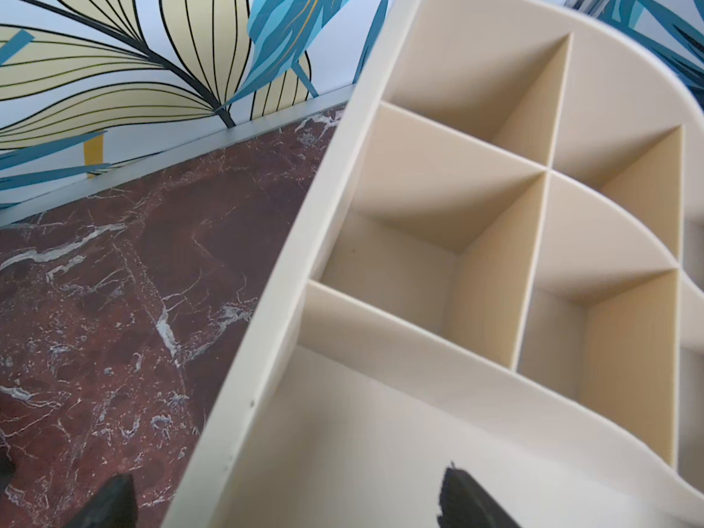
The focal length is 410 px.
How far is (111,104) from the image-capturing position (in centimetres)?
35.2

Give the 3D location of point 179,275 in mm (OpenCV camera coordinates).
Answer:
(-166, 10, 367)

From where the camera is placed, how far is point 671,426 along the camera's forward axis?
0.128 m

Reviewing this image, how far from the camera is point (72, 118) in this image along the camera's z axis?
339 millimetres

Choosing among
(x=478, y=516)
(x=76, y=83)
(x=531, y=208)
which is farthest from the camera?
(x=76, y=83)

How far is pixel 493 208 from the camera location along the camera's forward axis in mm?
148

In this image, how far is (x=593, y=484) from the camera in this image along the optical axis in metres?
0.149

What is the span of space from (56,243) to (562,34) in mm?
414

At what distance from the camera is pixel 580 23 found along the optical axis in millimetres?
141

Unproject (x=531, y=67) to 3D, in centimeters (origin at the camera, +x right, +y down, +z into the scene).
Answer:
(6.0, -6.4, 15.3)

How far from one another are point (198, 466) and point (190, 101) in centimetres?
40.7

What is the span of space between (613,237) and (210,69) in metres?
0.373

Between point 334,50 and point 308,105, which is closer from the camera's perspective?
point 334,50

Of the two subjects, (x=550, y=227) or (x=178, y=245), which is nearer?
(x=550, y=227)

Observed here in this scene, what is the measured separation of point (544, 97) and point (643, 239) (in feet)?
0.169

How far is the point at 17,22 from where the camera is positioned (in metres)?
0.258

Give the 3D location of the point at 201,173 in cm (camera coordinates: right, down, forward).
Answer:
(-16.1, -9.0, 41.1)

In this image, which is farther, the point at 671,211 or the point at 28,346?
the point at 28,346

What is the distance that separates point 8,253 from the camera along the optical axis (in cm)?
34.0

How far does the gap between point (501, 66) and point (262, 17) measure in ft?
0.989

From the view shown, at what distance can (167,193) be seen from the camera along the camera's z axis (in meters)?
0.396

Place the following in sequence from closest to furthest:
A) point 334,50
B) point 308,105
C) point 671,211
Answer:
point 671,211
point 334,50
point 308,105

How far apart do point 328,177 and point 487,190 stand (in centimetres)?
6.1
